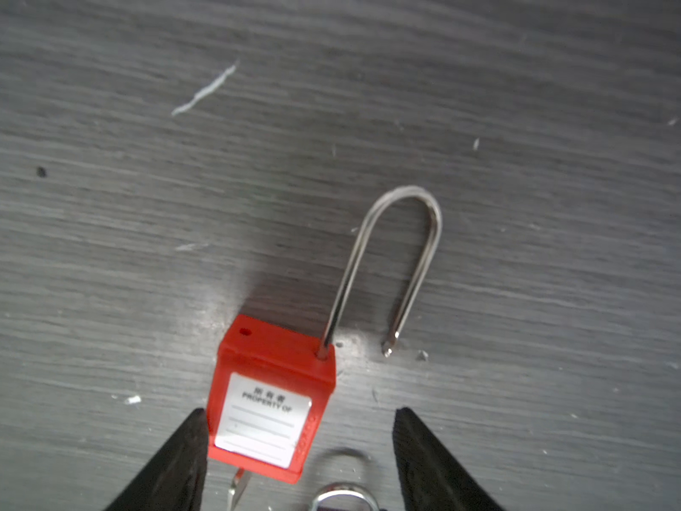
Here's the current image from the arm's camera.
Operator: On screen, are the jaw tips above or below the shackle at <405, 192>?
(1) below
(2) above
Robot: (1)
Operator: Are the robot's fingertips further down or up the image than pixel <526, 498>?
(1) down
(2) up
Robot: (2)
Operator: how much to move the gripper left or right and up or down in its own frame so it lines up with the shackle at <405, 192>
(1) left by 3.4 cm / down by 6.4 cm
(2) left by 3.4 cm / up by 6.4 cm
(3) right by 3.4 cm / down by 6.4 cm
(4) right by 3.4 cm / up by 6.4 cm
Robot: (4)
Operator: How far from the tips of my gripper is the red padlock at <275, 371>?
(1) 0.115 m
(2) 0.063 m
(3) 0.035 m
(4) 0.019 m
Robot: (4)
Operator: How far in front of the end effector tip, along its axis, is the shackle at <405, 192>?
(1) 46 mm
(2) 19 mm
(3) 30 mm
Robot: (3)
